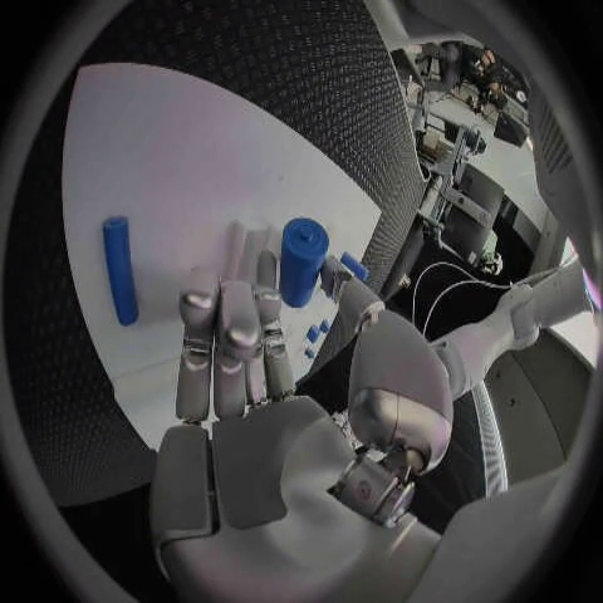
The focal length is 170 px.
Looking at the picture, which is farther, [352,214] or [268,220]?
[352,214]

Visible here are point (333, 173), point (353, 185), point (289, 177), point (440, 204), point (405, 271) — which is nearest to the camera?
point (289, 177)

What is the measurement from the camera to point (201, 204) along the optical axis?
0.288ft

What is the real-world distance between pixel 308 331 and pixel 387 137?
0.283 m

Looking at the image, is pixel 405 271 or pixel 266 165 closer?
pixel 266 165

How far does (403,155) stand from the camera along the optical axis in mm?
238

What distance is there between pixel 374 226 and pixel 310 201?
198 millimetres

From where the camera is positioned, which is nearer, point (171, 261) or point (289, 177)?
point (171, 261)

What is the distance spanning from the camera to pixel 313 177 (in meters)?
0.136

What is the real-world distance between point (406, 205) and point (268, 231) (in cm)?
44.2

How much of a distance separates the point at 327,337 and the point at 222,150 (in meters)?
0.393

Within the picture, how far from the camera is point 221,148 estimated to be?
0.257ft

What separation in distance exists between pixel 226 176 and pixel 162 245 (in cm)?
5.3

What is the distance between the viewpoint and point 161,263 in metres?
0.086

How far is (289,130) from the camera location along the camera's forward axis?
3.87 inches

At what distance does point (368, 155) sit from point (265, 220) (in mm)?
160

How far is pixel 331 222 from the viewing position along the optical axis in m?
0.186

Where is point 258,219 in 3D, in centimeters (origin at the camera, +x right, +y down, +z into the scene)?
(-3.0, -5.0, 12.2)

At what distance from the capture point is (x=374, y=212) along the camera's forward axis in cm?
26.0

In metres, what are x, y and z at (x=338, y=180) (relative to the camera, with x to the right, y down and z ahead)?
(0.044, -0.103, 0.159)

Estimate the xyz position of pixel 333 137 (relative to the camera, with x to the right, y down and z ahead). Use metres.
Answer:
(0.034, -0.124, 0.129)

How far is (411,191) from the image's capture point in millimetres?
362

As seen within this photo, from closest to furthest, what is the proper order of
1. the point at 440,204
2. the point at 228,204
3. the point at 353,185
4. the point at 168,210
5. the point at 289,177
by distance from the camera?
the point at 168,210, the point at 228,204, the point at 289,177, the point at 353,185, the point at 440,204
